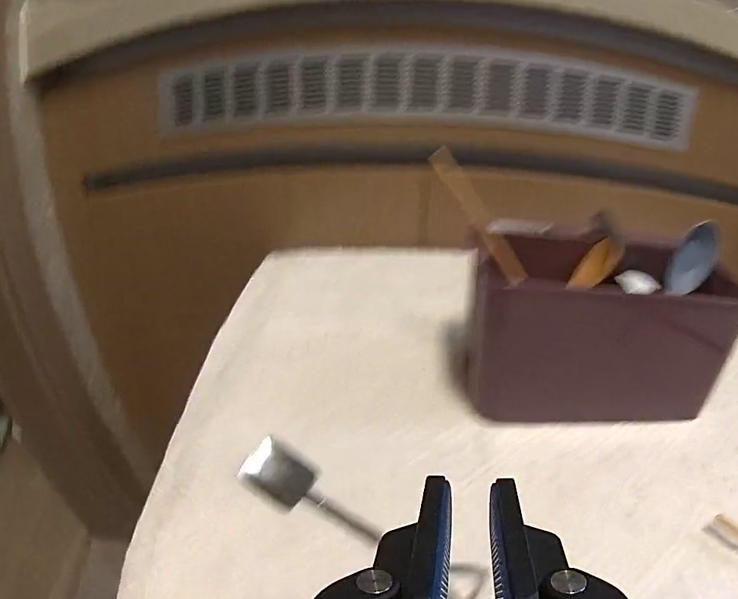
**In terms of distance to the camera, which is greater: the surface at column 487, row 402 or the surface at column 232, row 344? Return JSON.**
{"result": "surface at column 232, row 344"}

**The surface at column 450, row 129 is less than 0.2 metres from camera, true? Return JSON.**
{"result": false}

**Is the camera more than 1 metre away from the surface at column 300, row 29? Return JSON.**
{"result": false}

